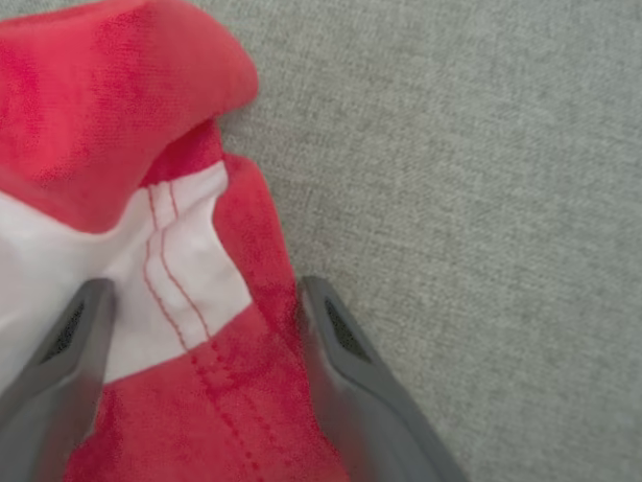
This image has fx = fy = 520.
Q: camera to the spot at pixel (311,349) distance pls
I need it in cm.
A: 9.1 centimeters.
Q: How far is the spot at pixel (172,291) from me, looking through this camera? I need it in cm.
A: 9.6 centimeters.
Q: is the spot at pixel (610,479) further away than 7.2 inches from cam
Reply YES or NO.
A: NO.
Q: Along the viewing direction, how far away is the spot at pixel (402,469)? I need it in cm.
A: 7.1 centimeters.
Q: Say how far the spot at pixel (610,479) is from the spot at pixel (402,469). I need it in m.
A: 0.054 meters.
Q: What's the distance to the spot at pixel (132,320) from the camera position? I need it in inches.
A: 3.7 inches.
